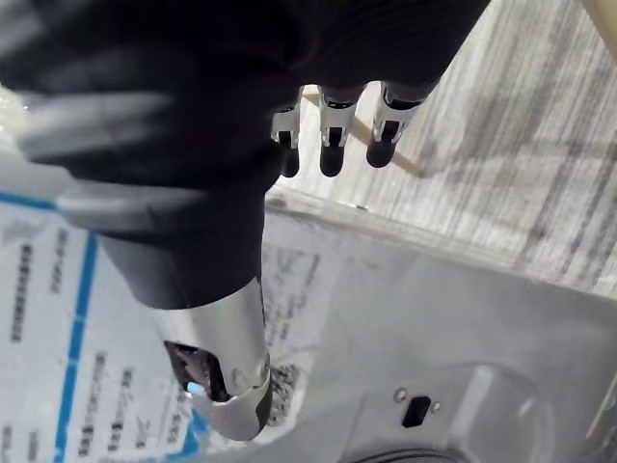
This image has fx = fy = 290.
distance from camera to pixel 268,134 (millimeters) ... 54
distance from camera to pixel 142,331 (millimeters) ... 85
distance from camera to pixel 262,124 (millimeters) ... 51
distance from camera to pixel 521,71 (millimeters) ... 530
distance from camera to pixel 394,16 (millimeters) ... 52
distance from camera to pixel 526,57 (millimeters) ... 524
